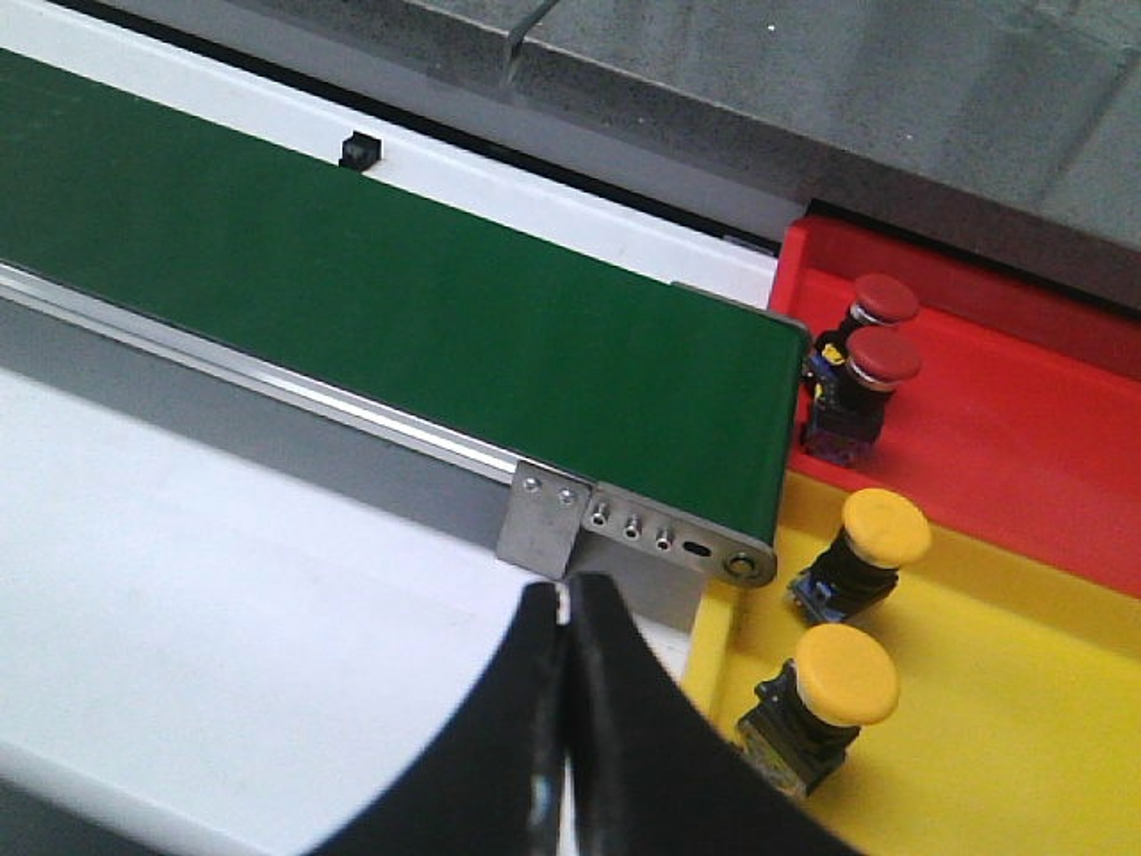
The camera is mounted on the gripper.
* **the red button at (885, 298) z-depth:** 48.0 centimetres
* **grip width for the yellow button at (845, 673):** 3.5 centimetres
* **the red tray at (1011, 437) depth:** 53.6 centimetres
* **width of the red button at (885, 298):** 3.6 centimetres
